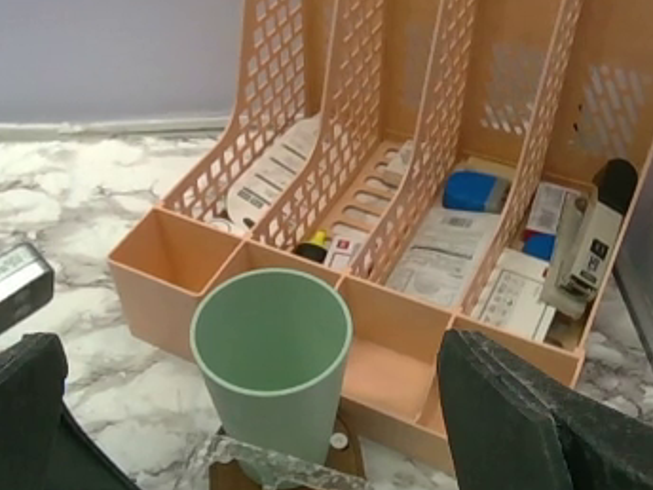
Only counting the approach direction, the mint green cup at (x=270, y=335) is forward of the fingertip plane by 173 millimeters.
